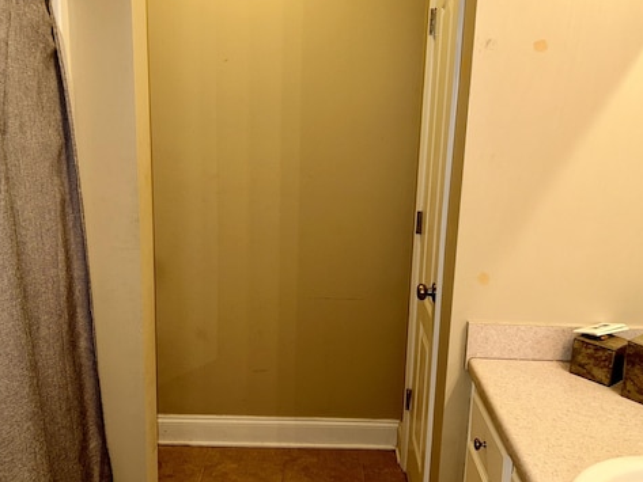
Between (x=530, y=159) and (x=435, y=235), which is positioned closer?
(x=530, y=159)

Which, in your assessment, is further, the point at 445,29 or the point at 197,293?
the point at 197,293

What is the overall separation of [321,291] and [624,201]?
1381mm

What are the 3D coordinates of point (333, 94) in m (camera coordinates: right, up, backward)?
(0.05, 0.60, -2.46)

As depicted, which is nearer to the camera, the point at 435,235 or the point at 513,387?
the point at 513,387

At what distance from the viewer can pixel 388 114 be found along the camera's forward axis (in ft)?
8.12

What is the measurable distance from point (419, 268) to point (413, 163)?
0.44 meters

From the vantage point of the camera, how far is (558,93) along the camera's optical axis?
1510mm

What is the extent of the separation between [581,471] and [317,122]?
1697 mm

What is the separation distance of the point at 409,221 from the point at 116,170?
1.30 metres

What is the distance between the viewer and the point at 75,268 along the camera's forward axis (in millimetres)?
1725

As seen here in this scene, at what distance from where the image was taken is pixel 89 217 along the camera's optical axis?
173cm

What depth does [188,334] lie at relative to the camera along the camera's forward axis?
2.68 m

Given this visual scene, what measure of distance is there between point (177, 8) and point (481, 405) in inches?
72.8

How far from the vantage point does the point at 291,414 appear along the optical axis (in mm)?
2803

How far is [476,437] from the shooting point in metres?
1.61

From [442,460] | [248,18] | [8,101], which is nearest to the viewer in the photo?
[8,101]

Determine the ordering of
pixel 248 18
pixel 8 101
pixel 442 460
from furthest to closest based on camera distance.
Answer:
1. pixel 248 18
2. pixel 442 460
3. pixel 8 101

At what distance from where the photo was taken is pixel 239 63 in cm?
242

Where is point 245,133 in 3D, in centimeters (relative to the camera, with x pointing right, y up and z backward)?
(-31, 44, -248)

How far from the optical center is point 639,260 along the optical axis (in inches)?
62.7

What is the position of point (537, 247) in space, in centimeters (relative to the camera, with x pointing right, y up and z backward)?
(58, -2, -160)

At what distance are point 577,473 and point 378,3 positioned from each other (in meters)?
1.88
